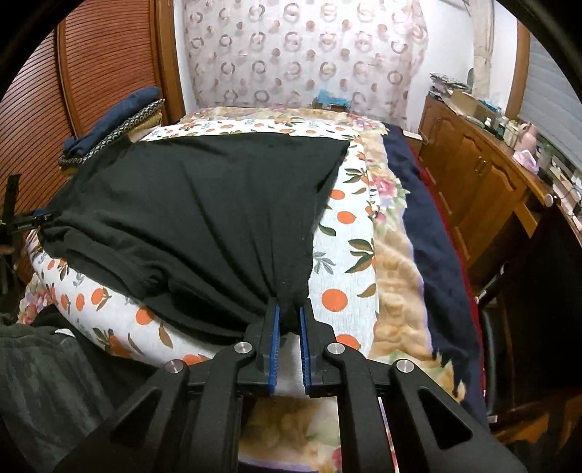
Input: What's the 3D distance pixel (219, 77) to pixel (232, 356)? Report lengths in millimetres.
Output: 2386 millimetres
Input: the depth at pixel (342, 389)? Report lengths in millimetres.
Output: 62 millimetres
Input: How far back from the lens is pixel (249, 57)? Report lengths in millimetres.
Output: 1480 millimetres
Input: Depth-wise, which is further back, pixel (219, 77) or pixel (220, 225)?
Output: Pixel (219, 77)
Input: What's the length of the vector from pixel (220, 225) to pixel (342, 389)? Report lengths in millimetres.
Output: 181 millimetres
